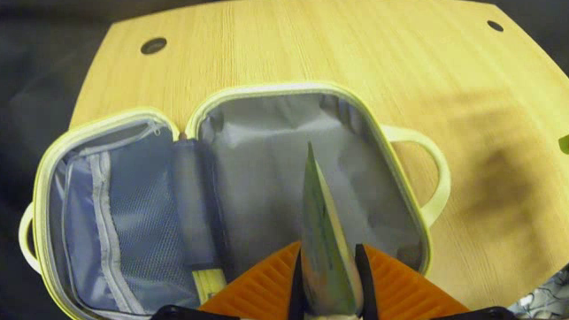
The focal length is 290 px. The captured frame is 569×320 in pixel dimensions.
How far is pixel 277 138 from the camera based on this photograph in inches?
15.12

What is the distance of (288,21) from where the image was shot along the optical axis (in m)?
0.512

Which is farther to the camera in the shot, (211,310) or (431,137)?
(431,137)

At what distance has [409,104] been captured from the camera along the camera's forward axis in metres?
0.417

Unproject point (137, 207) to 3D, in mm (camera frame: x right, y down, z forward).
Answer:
(-171, 66, 294)

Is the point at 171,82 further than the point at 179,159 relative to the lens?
Yes

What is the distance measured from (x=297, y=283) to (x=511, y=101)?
570 mm

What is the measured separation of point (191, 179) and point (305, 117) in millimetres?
181

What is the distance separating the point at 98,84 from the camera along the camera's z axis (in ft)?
1.401

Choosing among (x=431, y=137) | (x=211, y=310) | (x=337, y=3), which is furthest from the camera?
(x=337, y=3)

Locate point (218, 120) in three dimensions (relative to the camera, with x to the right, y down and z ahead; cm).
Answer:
(-8.7, -5.6, 35.9)

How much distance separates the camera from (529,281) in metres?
0.256

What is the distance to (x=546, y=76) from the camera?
45.5 cm

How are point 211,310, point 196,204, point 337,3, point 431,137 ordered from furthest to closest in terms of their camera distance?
point 337,3 > point 431,137 > point 196,204 > point 211,310

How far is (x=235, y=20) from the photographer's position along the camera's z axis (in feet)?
1.679

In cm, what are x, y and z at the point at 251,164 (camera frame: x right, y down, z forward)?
(-4.3, 0.8, 36.5)

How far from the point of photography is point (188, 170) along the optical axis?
0.295 metres

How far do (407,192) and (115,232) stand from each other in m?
0.328

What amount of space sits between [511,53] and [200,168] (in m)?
0.743

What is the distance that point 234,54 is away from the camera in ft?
1.539

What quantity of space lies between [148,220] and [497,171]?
488 millimetres

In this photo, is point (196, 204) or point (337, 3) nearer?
point (196, 204)

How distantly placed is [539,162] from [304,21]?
0.556 metres
